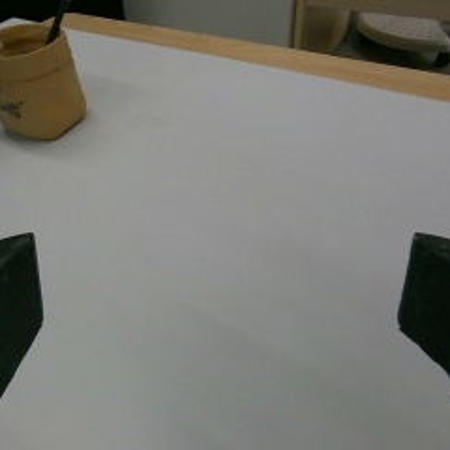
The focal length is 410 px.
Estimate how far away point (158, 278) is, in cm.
24.3
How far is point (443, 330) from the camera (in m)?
0.083
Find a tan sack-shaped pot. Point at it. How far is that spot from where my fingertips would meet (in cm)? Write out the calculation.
Where the fingertips would meet: at (215, 248), depth ~ 11.2 cm
Tan sack-shaped pot: at (36, 96), depth ~ 33.4 cm
Ahead = object depth - fingertip depth = 33.4 - 11.2 = 22.2 cm
Right of the fingertips ~ -12.9 cm
Down from the fingertips ~ -11.2 cm
Distance = sqrt(ahead**2 + right**2 + down**2) = sqrt(22.2**2 + (-12.9)**2 + (-11.2)**2) = 28.0 cm
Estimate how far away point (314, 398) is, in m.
0.186
